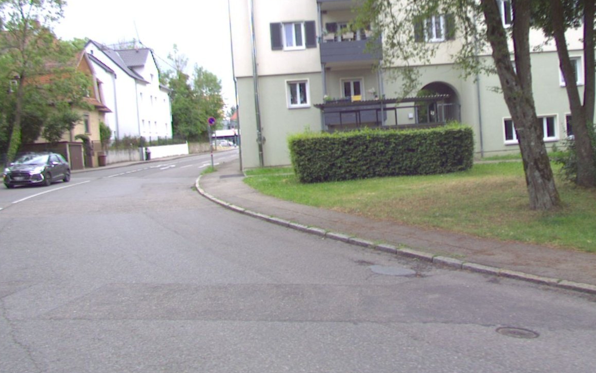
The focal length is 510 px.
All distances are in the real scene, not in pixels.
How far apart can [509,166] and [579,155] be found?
8192 millimetres

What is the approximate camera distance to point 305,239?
383 inches

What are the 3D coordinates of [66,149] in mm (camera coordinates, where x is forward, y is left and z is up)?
(40584, 17067, 2754)

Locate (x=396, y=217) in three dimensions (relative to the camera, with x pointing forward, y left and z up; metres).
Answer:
(10.74, -2.10, -0.64)

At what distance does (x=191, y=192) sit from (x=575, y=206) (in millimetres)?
15168

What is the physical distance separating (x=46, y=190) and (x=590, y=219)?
22274 millimetres

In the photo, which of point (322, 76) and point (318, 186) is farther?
point (322, 76)

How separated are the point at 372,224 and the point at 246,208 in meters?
4.91

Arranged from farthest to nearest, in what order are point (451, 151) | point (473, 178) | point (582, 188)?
1. point (451, 151)
2. point (473, 178)
3. point (582, 188)

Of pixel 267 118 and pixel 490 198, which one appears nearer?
pixel 490 198

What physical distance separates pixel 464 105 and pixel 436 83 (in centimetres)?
190

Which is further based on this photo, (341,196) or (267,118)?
(267,118)

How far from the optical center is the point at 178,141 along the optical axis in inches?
2679

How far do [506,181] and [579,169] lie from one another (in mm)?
3328

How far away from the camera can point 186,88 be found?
76.4 meters

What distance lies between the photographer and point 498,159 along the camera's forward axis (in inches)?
921

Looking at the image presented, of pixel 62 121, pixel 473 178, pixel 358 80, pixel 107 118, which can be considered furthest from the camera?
pixel 107 118

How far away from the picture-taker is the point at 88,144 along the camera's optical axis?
1762 inches

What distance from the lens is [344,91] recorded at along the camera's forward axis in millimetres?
27082

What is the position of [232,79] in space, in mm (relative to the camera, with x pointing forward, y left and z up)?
(27324, 3361, 5479)

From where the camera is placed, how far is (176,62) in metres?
75.2

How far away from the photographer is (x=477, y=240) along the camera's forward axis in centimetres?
819

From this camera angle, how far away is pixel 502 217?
391 inches
